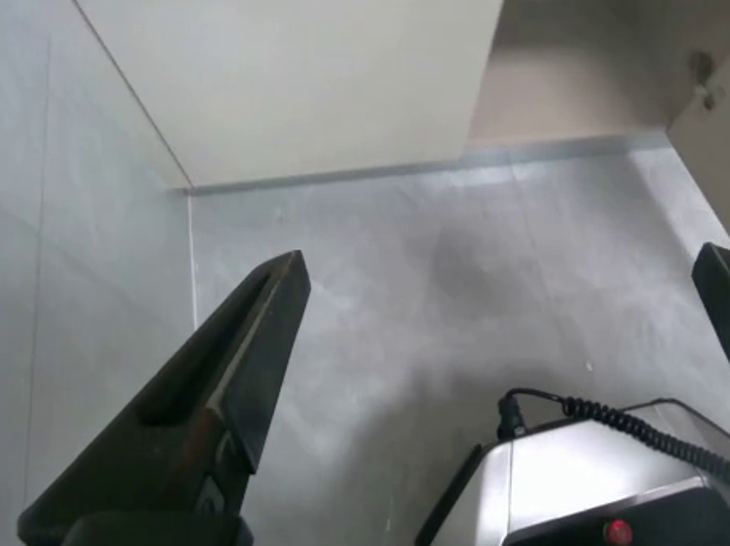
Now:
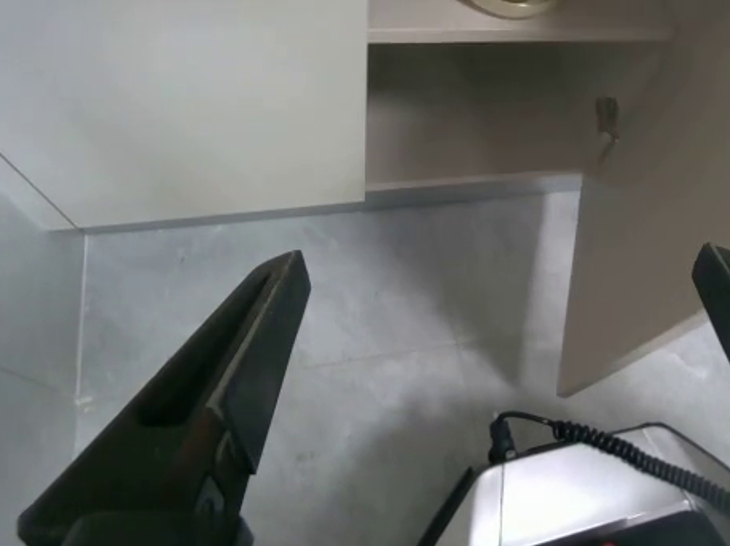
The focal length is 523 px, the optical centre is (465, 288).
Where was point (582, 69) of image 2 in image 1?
[671, 22]
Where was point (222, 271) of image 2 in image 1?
[319, 230]
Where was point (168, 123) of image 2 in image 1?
[304, 76]
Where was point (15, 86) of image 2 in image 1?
[181, 40]
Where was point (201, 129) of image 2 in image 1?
[332, 83]
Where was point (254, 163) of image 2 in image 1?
[371, 118]
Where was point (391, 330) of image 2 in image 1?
[483, 286]
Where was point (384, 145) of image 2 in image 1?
[478, 102]
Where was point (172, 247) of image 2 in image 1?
[271, 207]
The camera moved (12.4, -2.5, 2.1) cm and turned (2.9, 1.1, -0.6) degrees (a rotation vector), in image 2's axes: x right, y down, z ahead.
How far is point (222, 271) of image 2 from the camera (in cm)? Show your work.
Match in image 1: (319, 230)
Lens distortion: small
Corrected for the turn = (319, 230) rotated by (-2.9, -1.1, 0.6) degrees = (309, 255)
Parallax in x = 309 - 222 = 87 px
Pixels from centre = 309 - 465 = -156 px
Depth = (focal length · move right - pixels from centre · move ahead) / parallax = (523 · 12.4 - (-156) · 2.1) / 87 = (6485.2 - (-327.6)) / 87 = 6812.8 / 87 = 78.3 cm
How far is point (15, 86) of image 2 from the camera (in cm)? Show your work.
Match in image 1: (181, 40)
Lens distortion: too large to triangulate
Estimated depth ≈ 42.8 cm
